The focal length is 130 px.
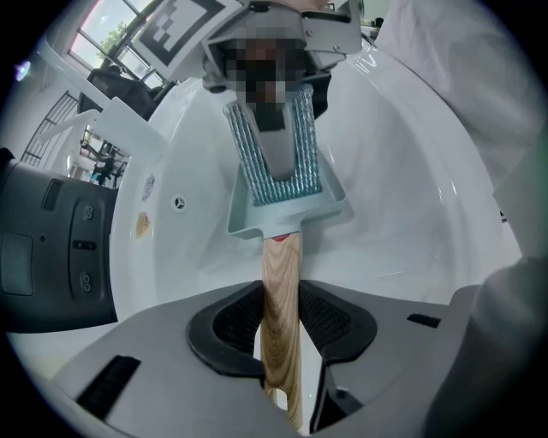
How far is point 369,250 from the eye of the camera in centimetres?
15.1

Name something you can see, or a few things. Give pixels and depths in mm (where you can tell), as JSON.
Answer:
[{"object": "pan", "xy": [256, 217]}, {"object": "scrubber", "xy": [297, 144], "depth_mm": 118}, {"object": "dark grey fixture", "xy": [51, 249]}]

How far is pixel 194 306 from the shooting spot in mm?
55

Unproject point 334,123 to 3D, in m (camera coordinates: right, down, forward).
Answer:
(0.114, -0.191, 0.215)

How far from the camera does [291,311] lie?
0.305ft

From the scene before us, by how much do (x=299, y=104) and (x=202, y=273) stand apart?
0.233 meters

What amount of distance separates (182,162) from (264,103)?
0.171m

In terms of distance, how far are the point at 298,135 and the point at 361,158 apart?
0.450 feet

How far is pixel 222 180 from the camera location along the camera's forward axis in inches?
9.93

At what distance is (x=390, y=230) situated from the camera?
14.7 centimetres

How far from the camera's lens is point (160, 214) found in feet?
0.438

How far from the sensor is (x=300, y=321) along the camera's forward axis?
0.095 meters

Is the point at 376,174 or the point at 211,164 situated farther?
the point at 211,164

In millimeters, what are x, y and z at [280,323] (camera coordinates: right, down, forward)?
(2, 86, 88)

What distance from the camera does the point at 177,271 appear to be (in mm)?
140

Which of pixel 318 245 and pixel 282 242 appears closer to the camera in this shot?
pixel 282 242

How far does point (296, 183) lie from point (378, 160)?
0.486 feet

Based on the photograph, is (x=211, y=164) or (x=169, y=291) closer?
(x=169, y=291)
